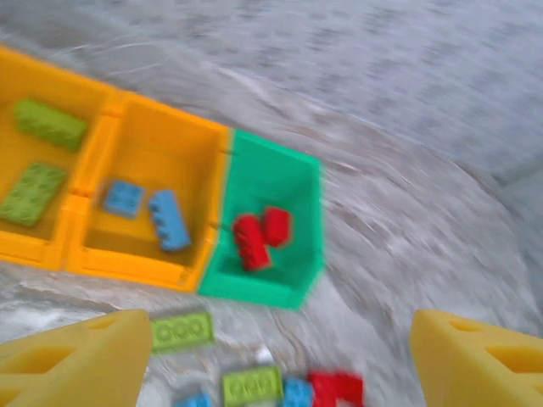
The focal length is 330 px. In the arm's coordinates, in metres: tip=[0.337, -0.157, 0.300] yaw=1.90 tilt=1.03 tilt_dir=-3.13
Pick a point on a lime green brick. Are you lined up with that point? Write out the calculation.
Lime green brick: pixel (181, 332)
Going straight down, the gripper lands at: (143, 369)
Error right in the picture: about 0.030 m
Error up in the picture: about 0.034 m
Picture right, in the arm's axes = (cos(yaw), sin(yaw)) = (cos(1.90), sin(1.90)) = (-0.323, 0.946)
Picture up, in the arm's axes = (-sin(yaw), cos(yaw)) = (-0.946, -0.323)
Move = error right * picture right + error up * picture up = 0.030 * (-0.323, 0.946) + 0.034 * (-0.946, -0.323) = (-0.042, 0.017) m
Target = tip + move = (0.337, -0.157) + (-0.042, 0.017) = (0.295, -0.140) m
Distance to move = sqrt((-0.042)^2 + 0.017^2) = 0.045 m
Lined up (within 0.02 m)? 0.045 >= 0.02, so no
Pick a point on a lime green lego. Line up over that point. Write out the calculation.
Lime green lego: pixel (23, 207)
Going straight down, the gripper lands at: (143, 369)
Error right in the picture: about -0.137 m
Error up in the picture: about 0.134 m
Picture right, in the arm's axes = (cos(yaw), sin(yaw)) = (cos(1.90), sin(1.90)) = (-0.323, 0.946)
Picture up, in the arm's axes = (-sin(yaw), cos(yaw)) = (-0.946, -0.323)
Move = error right * picture right + error up * picture up = -0.137 * (-0.323, 0.946) + 0.134 * (-0.946, -0.323) = (-0.083, -0.173) m
Target = tip + move = (0.337, -0.157) + (-0.083, -0.173) = (0.254, -0.330) m
Distance to move = sqrt((-0.083)^2 + (-0.173)^2) = 0.192 m
Lined up to begin with (within 0.02 m)? 0.192 >= 0.02, so no
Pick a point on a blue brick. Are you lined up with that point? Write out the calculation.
Blue brick: pixel (168, 220)
Going straight down, the gripper lands at: (143, 369)
Error right in the picture: about -0.006 m, ignoring height (the point only appears right of the landing spot because of the viewpoint)
Error up in the picture: about 0.140 m
Picture right, in the arm's axes = (cos(yaw), sin(yaw)) = (cos(1.90), sin(1.90)) = (-0.323, 0.946)
Picture up, in the arm's axes = (-sin(yaw), cos(yaw)) = (-0.946, -0.323)
Move = error right * picture right + error up * picture up = -0.006 * (-0.323, 0.946) + 0.140 * (-0.946, -0.323) = (-0.131, -0.051) m
Target = tip + move = (0.337, -0.157) + (-0.131, -0.051) = (0.206, -0.208) m
Distance to move = sqrt((-0.131)^2 + (-0.051)^2) = 0.141 m
Lined up (within 0.02 m)? 0.141 >= 0.02, so no
